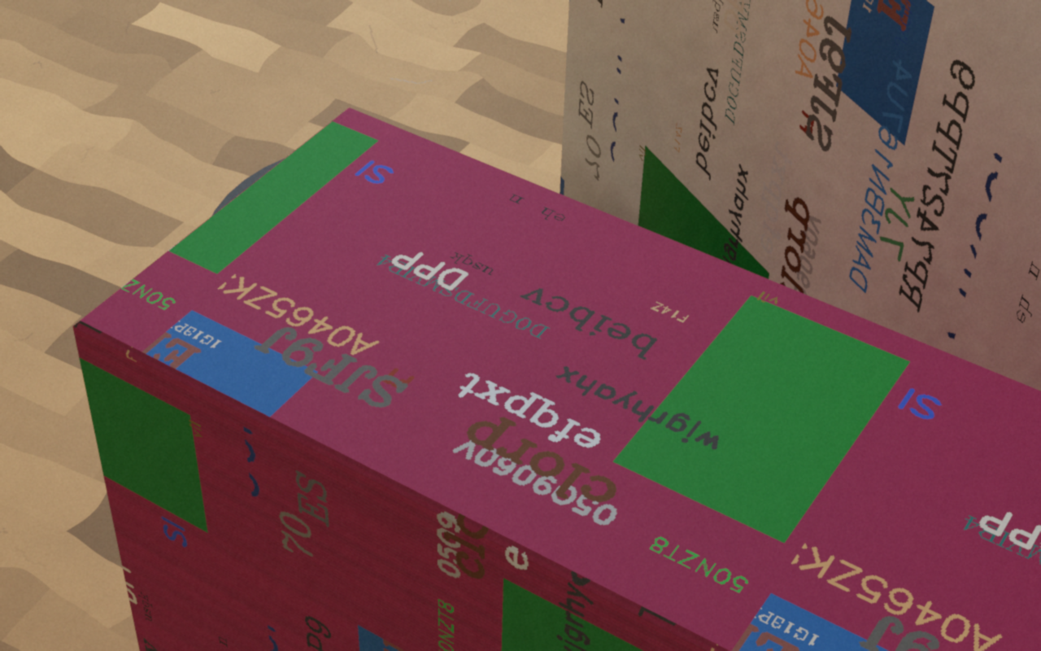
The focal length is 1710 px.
(1) i need the depth for the spot at pixel <1034, 447>
1) 0.21m
2) 0.08m
3) 0.13m
Solution: 1
(2) I want to know how far the spot at pixel <128, 647> is from the camera.
1) 0.88m
2) 0.41m
Solution: 2
(3) Check the photo: how much farther is the spot at pixel <751, 263> than the spot at pixel <186, 268>?
1) 0.42m
2) 0.24m
3) 0.14m
4) 0.08m
Solution: 3
(4) Camera distance of the spot at pixel <978, 316>?
1) 0.31m
2) 0.64m
3) 1.36m
Solution: 1
(5) distance from camera to the spot at pixel <119, 574>?
1) 0.21m
2) 0.43m
Solution: 2
(6) Give me the depth of the spot at pixel <726, 233>.
1) 0.38m
2) 1.70m
3) 0.80m
Solution: 1
(7) What's the 3D distance the spot at pixel <119, 574> to the spot at pixel <128, 647>?
1) 0.04m
2) 0.01m
3) 0.02m
4) 0.07m
Solution: 3
